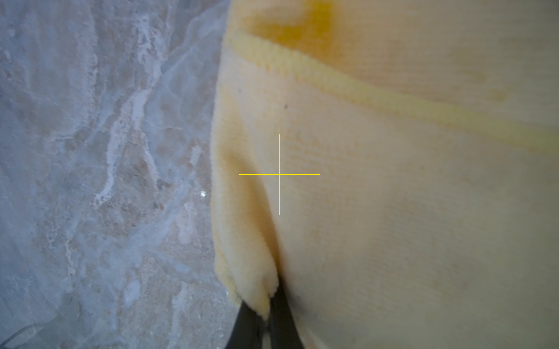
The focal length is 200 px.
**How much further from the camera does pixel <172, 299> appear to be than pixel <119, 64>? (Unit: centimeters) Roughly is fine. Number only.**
4

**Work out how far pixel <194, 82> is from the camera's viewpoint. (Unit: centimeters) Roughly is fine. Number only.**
9

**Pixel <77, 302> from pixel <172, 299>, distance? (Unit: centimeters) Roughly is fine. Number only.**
13

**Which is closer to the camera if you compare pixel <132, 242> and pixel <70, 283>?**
pixel <132, 242>

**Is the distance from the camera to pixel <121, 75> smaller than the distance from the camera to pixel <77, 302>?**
Yes.

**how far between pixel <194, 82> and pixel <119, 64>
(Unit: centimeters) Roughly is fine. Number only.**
5

